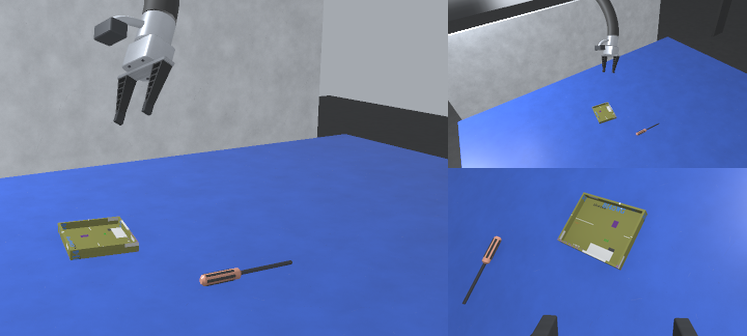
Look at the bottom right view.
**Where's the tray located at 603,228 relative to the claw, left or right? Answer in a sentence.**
To bring the tool in line with the tray located at 603,228, nudge it left.

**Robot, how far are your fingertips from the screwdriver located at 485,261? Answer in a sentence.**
The Euclidean distance from the gripper fingertips to the screwdriver located at 485,261 is 32.8 cm.

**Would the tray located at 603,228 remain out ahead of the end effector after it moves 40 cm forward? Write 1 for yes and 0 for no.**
0

